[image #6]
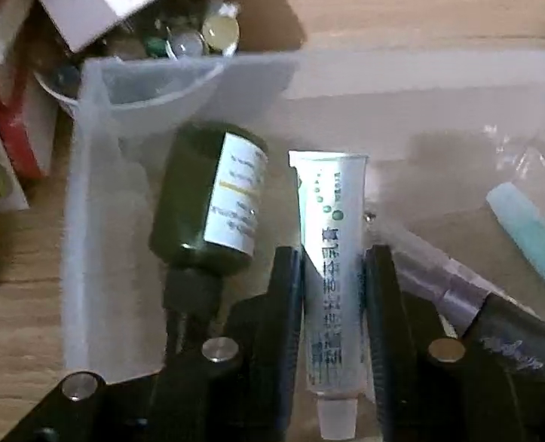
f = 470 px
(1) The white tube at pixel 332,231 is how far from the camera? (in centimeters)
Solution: 12.2
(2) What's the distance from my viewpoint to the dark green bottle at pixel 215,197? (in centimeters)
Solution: 16.8
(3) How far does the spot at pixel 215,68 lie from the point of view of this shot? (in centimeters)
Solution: 17.5
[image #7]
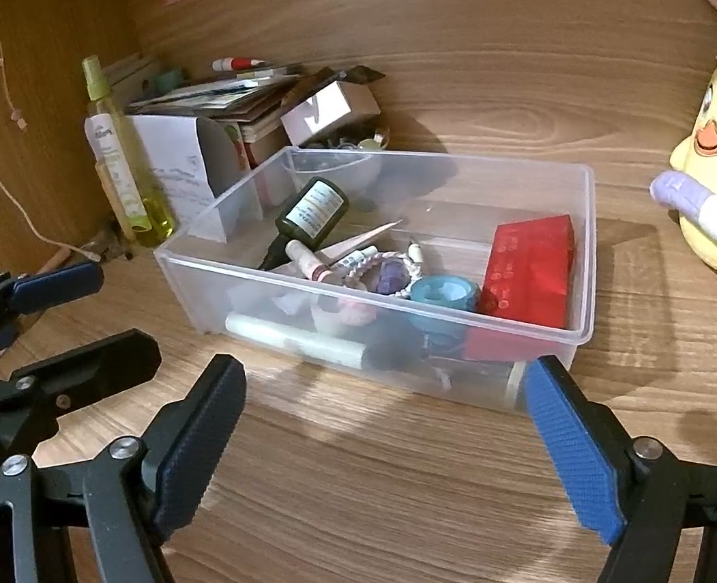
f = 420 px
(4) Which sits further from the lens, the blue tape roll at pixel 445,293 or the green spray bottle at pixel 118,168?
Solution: green spray bottle
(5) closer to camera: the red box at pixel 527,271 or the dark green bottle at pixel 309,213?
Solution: red box
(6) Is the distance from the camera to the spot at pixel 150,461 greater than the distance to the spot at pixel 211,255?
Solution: no
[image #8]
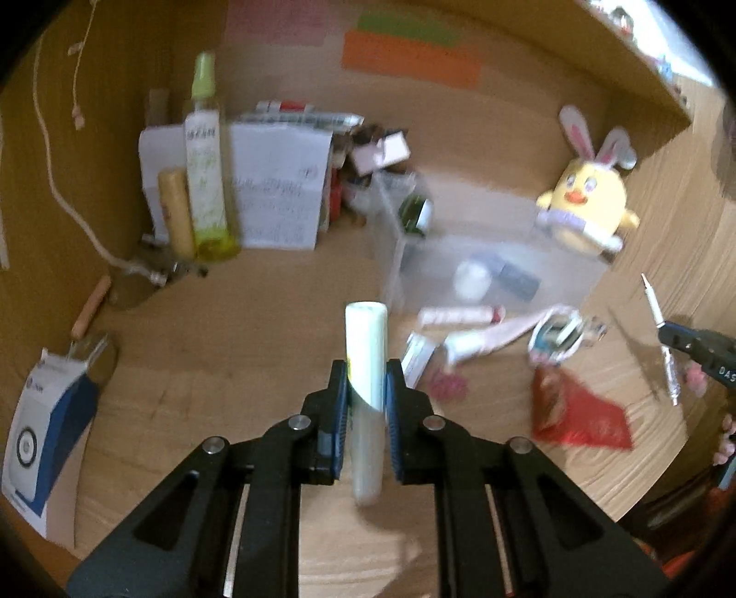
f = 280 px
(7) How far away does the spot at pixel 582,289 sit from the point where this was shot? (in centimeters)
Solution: 25.3
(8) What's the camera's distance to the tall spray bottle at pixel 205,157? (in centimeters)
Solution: 20.5
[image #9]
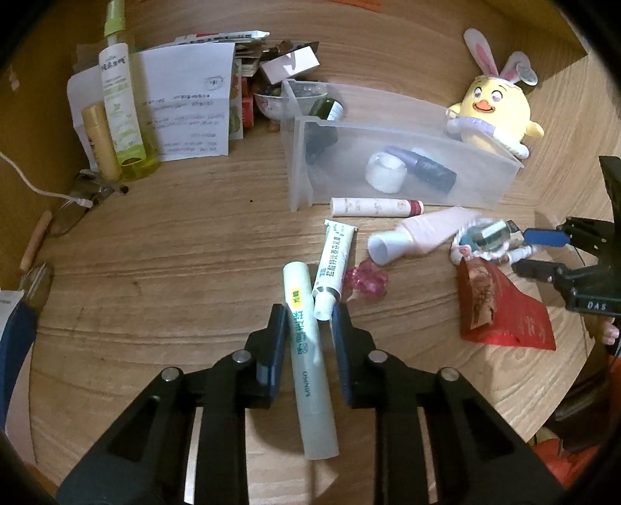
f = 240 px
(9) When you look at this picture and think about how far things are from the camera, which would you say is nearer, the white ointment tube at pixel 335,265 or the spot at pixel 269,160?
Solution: white ointment tube at pixel 335,265
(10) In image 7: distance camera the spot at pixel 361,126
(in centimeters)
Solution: 39.9
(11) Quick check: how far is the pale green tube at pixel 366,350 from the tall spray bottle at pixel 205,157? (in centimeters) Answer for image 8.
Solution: 23.2
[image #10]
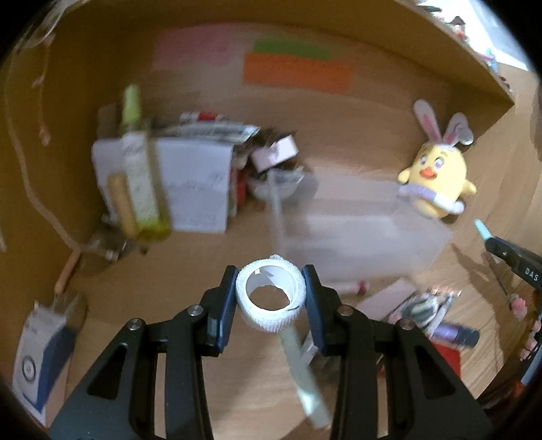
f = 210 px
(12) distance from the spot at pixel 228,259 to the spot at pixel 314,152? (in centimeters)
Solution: 28.5
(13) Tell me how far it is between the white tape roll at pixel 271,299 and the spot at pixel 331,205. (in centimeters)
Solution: 20.6
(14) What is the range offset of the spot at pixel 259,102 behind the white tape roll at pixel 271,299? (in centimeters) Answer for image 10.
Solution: 12.6
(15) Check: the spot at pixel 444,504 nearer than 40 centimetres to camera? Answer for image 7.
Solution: yes
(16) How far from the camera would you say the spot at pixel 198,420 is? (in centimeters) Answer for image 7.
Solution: 8.7
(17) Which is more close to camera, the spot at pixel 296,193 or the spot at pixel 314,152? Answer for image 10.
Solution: spot at pixel 296,193
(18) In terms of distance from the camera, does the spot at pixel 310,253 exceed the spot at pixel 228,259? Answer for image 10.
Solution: no
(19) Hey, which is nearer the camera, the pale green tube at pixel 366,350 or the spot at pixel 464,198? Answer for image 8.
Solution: pale green tube at pixel 366,350
